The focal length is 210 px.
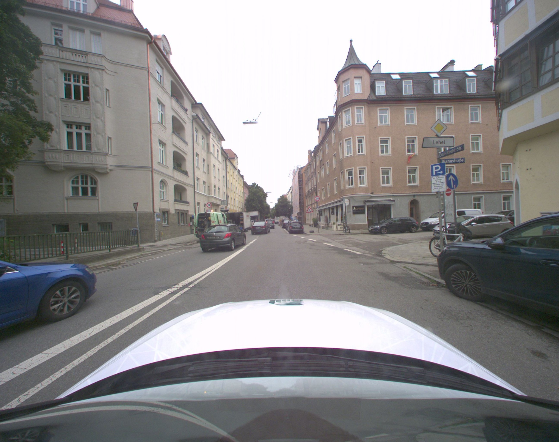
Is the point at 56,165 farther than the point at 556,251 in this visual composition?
Yes

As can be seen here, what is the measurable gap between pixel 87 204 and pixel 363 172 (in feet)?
85.2

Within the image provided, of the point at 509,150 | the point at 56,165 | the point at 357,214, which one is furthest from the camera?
the point at 357,214

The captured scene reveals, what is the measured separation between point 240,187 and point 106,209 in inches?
1991

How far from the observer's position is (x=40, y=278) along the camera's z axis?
319 centimetres

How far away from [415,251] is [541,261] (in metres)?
6.88

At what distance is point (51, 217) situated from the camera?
16314 millimetres

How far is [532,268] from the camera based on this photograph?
9.40ft

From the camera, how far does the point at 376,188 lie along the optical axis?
76.0 ft

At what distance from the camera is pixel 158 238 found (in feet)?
64.2

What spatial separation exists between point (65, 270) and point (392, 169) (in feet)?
85.2

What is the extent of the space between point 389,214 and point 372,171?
5.01 meters

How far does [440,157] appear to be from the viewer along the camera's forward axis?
696 centimetres

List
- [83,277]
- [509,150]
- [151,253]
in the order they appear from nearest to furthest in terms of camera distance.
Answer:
1. [83,277]
2. [509,150]
3. [151,253]

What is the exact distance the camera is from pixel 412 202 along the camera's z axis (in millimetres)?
25701

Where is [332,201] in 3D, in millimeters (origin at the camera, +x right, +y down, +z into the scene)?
(6996, -2557, 29663)

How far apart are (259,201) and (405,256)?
63307 millimetres

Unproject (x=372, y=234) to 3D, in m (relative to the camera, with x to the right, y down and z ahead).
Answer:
(7.40, 1.25, 17.46)

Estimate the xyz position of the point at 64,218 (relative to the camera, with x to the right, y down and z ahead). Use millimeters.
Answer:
(-17384, -112, 16608)

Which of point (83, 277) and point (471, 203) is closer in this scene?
point (83, 277)

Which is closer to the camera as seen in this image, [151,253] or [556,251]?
[556,251]

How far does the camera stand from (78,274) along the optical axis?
12.2 ft

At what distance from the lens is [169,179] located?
873 inches
